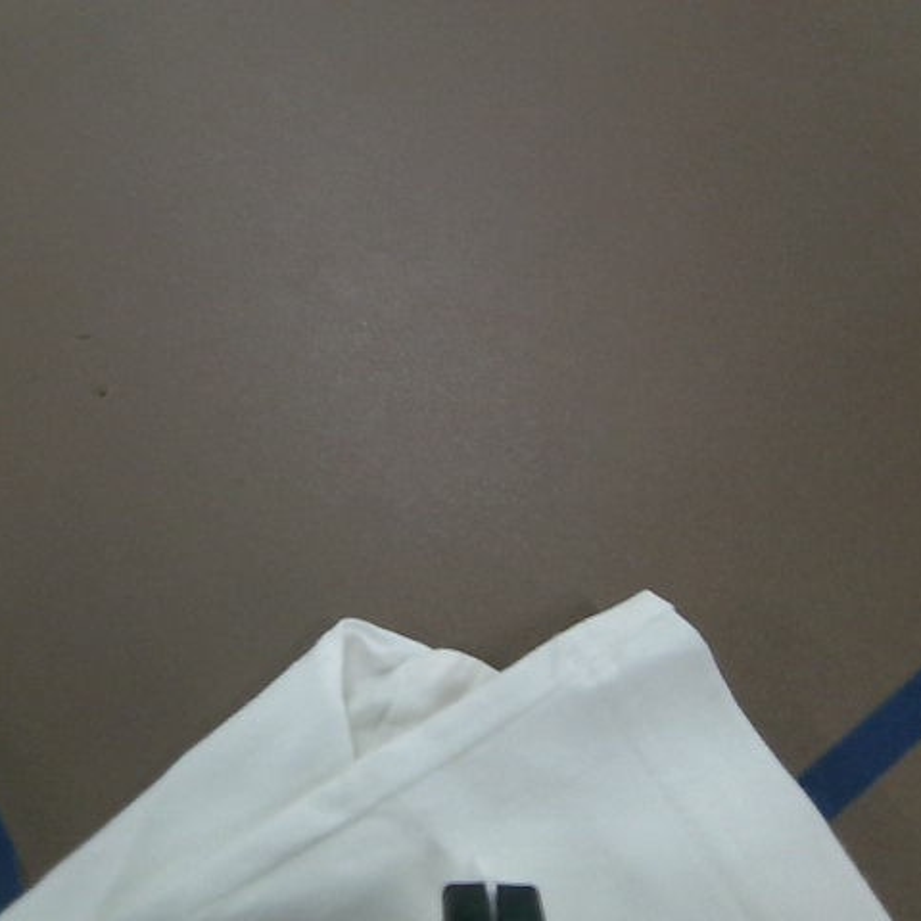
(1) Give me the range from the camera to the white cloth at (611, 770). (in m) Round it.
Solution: 0.19 m.
